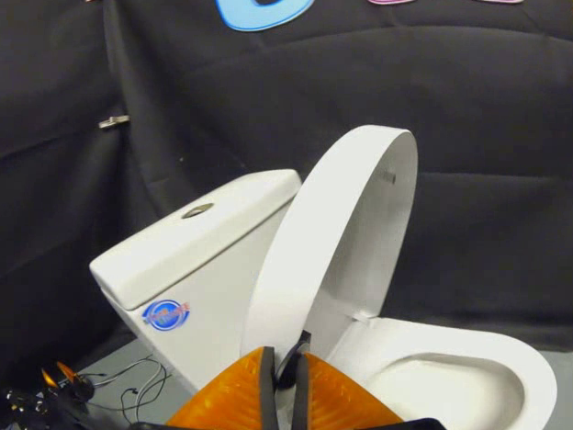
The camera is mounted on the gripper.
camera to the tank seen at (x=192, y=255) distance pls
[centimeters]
about 33.6 cm

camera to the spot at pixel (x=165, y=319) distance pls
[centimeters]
about 30.7 cm

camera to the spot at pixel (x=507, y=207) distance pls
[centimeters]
about 55.1 cm

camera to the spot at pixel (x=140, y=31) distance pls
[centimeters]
about 87.7 cm

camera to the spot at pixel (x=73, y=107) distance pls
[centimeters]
about 82.0 cm

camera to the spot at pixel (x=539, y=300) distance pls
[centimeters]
about 56.8 cm

